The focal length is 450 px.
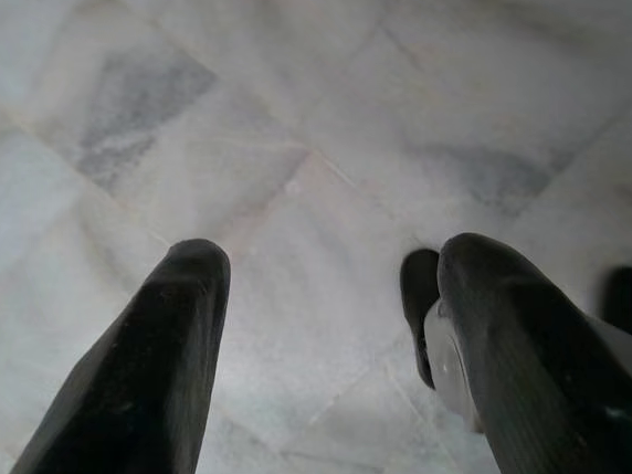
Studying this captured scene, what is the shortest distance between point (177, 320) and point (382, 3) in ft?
2.248

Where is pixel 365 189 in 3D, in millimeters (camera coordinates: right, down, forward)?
(69, -67, 639)

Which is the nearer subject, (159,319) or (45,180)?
(159,319)

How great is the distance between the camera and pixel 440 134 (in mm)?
627

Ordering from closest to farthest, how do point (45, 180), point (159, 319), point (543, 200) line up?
point (159, 319)
point (543, 200)
point (45, 180)

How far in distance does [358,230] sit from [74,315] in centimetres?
46.9

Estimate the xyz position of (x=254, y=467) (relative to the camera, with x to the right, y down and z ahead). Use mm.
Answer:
(-92, 345, 668)

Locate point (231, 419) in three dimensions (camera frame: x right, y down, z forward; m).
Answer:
(-0.127, 0.274, 0.672)

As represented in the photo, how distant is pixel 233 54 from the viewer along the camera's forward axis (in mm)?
657

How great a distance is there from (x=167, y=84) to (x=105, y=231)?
0.805 feet

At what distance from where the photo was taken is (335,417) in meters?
0.651

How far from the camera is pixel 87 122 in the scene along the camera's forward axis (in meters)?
0.692

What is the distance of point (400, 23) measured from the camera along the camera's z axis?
25.26 inches

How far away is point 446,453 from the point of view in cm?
63.0

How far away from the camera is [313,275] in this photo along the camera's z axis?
25.62 inches

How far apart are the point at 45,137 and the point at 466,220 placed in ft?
2.159

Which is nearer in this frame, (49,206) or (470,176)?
(470,176)

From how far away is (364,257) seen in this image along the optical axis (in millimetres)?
642

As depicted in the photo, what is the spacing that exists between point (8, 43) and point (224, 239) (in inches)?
19.35

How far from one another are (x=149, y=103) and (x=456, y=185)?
46.9cm

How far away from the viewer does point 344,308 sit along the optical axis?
0.646 metres

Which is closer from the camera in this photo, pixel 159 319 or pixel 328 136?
pixel 159 319

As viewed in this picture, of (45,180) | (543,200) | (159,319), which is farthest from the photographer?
(45,180)
